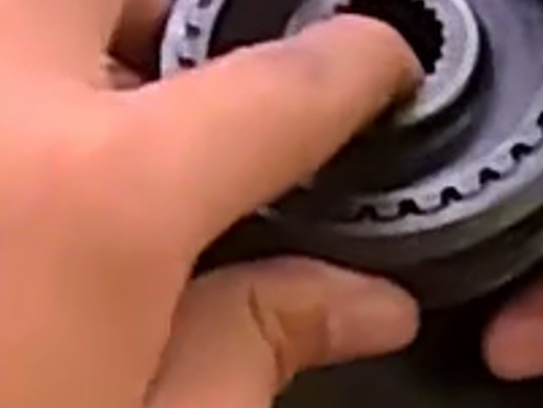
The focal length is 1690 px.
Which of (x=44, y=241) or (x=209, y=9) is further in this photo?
(x=209, y=9)

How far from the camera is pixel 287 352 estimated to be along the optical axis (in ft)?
0.898

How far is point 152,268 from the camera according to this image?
0.227 m

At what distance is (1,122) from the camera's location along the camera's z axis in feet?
0.728

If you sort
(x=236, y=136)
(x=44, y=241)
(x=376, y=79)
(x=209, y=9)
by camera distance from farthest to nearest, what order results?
(x=209, y=9), (x=376, y=79), (x=236, y=136), (x=44, y=241)

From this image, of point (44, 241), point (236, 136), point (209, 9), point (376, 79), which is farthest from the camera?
point (209, 9)

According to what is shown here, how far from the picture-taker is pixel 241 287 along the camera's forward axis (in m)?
0.271

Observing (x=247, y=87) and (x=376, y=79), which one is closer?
(x=247, y=87)

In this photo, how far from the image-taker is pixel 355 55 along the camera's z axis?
0.273m

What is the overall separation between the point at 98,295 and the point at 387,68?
8.0cm

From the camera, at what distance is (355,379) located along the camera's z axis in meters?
0.304

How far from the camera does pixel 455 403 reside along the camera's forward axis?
0.303 metres

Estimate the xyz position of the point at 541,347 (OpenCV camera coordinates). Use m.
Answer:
(0.047, 0.025, 0.294)

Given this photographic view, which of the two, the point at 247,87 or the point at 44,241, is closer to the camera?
the point at 44,241

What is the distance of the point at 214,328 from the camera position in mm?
263

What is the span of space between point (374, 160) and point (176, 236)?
0.072m

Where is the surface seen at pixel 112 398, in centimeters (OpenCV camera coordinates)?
(-2.1, 2.6, 22.3)

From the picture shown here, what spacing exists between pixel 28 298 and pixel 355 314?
0.077 meters

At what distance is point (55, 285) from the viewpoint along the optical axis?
217 millimetres

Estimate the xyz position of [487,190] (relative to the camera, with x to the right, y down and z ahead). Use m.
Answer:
(0.035, -0.002, 0.276)

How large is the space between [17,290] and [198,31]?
100 millimetres

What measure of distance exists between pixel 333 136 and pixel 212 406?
4.5 cm

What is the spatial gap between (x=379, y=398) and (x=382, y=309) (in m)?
0.030
